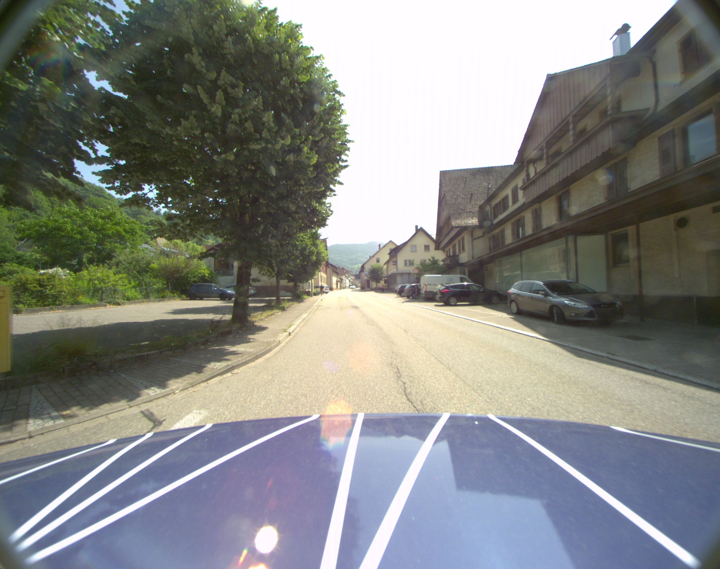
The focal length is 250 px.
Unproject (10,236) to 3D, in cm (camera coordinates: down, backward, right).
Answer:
(-1056, -5311, -7373)

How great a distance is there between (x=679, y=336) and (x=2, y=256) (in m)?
45.9

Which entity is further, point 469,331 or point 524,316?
point 524,316

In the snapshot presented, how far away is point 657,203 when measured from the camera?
260 inches

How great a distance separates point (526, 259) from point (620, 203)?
872 centimetres

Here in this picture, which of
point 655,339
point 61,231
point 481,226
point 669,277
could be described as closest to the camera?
point 655,339

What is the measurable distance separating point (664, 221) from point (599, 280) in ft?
10.9

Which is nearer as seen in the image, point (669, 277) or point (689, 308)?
point (689, 308)

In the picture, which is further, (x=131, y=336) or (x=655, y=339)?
(x=131, y=336)

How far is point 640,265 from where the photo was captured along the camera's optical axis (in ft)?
26.2

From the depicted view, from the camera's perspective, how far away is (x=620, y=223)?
8505 millimetres

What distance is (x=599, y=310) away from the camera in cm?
770

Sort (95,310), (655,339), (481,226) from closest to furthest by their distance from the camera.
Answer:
(655,339) → (95,310) → (481,226)

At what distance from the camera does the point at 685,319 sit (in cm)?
743

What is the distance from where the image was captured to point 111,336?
7.38 metres

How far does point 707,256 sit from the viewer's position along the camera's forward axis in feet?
23.5

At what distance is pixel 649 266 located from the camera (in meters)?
8.74

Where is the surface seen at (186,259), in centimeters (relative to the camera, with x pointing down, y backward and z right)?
(-234, -2133, -1476)

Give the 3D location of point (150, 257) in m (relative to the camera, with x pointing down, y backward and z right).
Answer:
(-3.26, -27.78, -23.21)

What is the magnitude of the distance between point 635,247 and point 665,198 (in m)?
3.99

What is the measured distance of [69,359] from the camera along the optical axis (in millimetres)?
4136

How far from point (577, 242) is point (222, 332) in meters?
13.9

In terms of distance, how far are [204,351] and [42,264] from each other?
126ft
